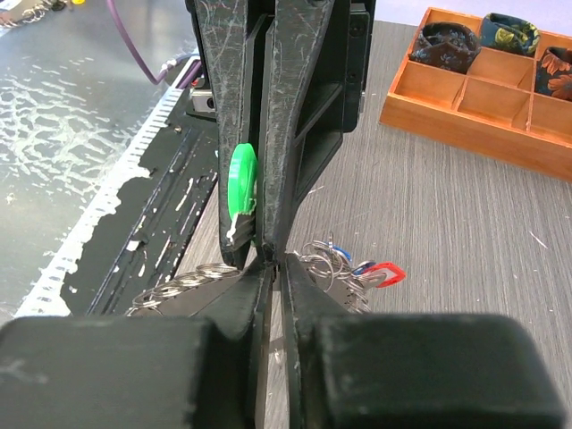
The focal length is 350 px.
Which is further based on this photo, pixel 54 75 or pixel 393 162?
pixel 54 75

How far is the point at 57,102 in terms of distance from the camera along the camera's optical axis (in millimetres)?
501

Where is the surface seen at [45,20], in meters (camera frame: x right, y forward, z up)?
(-0.424, 0.624, 0.356)

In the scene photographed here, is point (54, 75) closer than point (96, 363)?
No

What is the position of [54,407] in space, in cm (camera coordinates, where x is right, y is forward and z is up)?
(-1.9, 3.0, -1.6)

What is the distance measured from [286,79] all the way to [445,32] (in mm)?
520

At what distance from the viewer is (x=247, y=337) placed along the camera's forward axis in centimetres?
6.6

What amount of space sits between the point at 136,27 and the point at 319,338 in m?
0.729

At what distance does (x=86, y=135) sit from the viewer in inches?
18.29

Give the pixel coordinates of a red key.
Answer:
[389, 271]

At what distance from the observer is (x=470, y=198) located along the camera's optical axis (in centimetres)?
41.8

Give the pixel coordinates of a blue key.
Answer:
[340,253]

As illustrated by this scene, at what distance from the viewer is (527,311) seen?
1.125 ft

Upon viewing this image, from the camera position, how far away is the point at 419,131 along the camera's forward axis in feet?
1.545

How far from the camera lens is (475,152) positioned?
1.504ft

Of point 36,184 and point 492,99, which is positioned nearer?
point 36,184

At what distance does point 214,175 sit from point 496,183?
0.349 metres

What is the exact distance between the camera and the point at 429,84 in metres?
0.499

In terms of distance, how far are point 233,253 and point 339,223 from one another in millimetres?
304
